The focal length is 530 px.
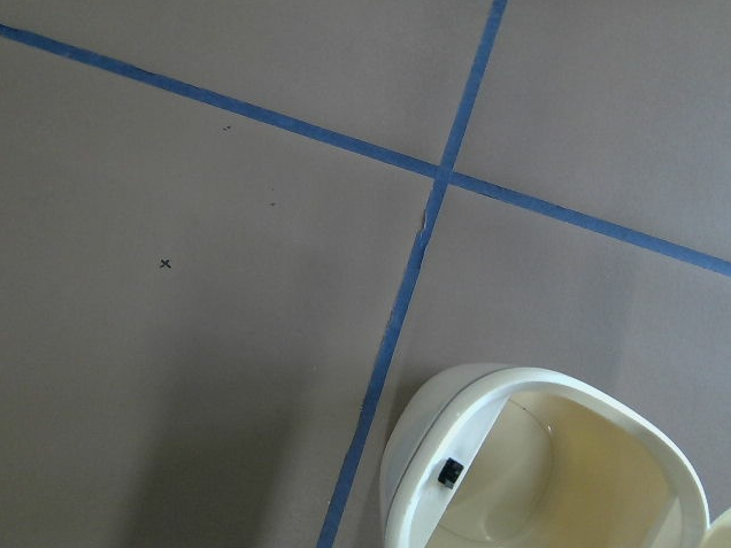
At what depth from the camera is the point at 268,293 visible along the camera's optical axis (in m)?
0.38

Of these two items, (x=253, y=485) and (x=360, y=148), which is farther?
(x=360, y=148)

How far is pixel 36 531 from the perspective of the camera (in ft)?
1.17

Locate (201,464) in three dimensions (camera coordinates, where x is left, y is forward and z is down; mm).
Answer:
(112, 366, 131)

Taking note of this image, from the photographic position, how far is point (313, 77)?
15.56 inches

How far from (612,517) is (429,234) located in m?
0.21

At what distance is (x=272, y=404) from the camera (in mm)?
371

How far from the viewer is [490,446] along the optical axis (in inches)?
14.52

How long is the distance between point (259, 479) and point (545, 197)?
0.29 metres

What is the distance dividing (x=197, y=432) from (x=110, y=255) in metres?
0.14

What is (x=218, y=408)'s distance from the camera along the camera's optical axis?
1.213 ft

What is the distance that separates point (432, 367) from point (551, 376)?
141 mm

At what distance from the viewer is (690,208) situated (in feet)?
1.30

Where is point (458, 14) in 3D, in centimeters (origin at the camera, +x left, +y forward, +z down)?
(-7.1, 40.5, -19.9)

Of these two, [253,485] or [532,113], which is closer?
[253,485]

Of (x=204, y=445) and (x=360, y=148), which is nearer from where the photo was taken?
(x=204, y=445)

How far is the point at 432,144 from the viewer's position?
1.291ft

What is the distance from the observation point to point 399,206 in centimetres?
38.8

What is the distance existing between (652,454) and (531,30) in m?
0.32

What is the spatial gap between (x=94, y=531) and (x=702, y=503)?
0.36 meters

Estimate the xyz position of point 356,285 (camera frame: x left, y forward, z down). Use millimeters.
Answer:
(6, 381, 8)
